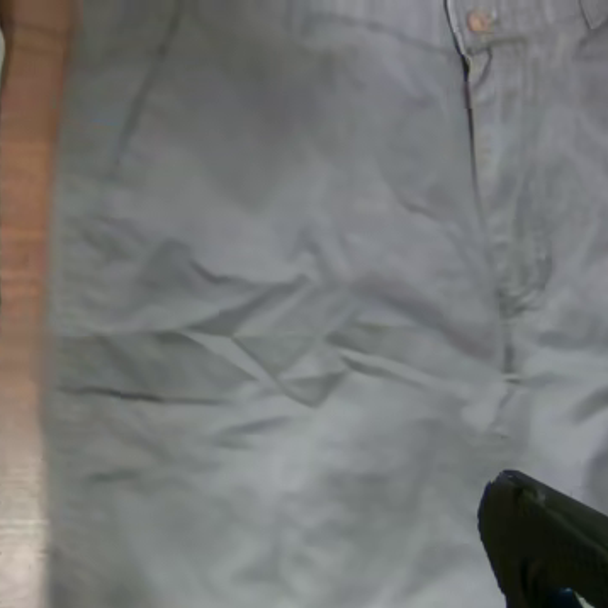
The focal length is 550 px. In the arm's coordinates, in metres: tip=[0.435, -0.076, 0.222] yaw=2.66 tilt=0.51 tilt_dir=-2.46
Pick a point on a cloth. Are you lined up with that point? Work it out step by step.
Cloth: at (410, 240)
Going straight down, the gripper lands at: (135, 368)
Gap right in the image: about 0.173 m
Gap up in the image: about 0.080 m
Image right, in the arm's axes = (cos(yaw), sin(yaw)) = (cos(2.66), sin(2.66)) = (-0.886, 0.463)
Image up, in the arm's axes = (-sin(yaw), cos(yaw)) = (-0.463, -0.886)
Move = gap right * image right + gap up * image up = 0.173 * (-0.886, 0.463) + 0.080 * (-0.463, -0.886) = (-0.190, 0.009) m
Goal = tip + move = (0.435, -0.076) + (-0.190, 0.009) = (0.245, -0.067) m
Length of the move = sqrt((-0.190)^2 + 0.009^2) = 0.190 m
Lined up (within 0.02 m)? 0.190 >= 0.02, so no
